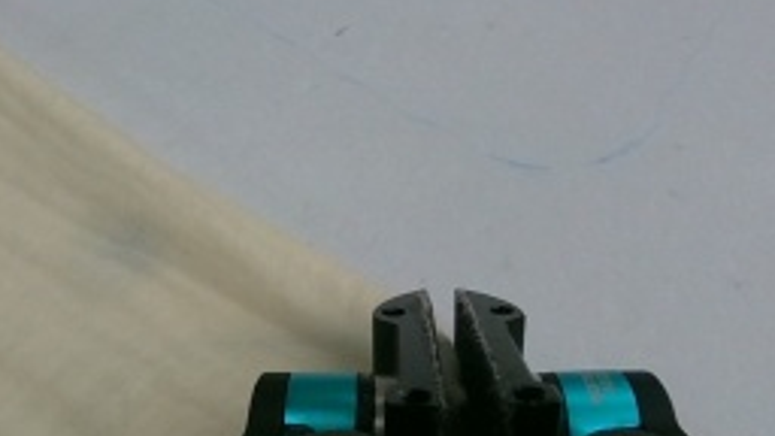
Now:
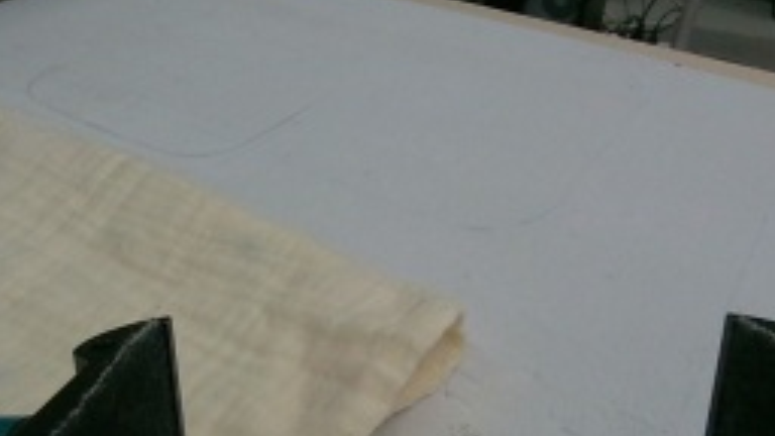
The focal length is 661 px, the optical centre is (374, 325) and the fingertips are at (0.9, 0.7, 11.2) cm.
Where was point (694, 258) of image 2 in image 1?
out of view
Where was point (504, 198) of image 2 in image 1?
[565, 107]
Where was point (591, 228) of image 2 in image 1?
[703, 183]
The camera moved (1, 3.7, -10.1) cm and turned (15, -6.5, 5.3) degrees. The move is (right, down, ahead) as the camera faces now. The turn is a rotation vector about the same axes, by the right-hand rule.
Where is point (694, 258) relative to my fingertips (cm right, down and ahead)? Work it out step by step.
Same point in image 1: out of view, so can't triangulate
Depth ~ 23.7 cm
Right of the camera = (x - centre x) * depth / focal length = (694 - 374) * 23.7 / 661 = 11.5 cm
Down from the camera = (y - centre y) * depth / focal length = (258 - 325) * 23.7 / 661 = -2.4 cm
Offset = (right, down, depth) - fingertips = (11.5, -2.4, 23.7) - (0.9, 0.7, 11.2) = (10.6, -3.1, 12.5) cm
Between the fingers? no
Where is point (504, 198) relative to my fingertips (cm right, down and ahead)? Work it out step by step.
Same point in image 1: (565, 107)
Lens distortion: small
With the camera's turn undone = (565, 107) rotated by (-15, 6.5, -5.3) degrees = (624, 263)
Shift in x = 624 - 504 = 120 px
Pixels from centre = 624 - 374 = 250 px
Depth = (focal length * move right - pixels from centre * move ahead) / shift = (661 * 1 - 250 * (-10.1)) / 120 = (661 - (-2525)) / 120 = 3186 / 120 = 26.6 cm
Right of the camera = (x - centre x) * depth / focal length = (504 - 374) * 26.6 / 661 = 5.2 cm
Down from the camera = (y - centre y) * depth / focal length = (198 - 325) * 26.6 / 661 = -5.1 cm
Offset = (right, down, depth) - fingertips = (5.2, -5.1, 26.6) - (0.9, 0.7, 11.2) = (4.3, -5.8, 15.4) cm
Between the fingers? no
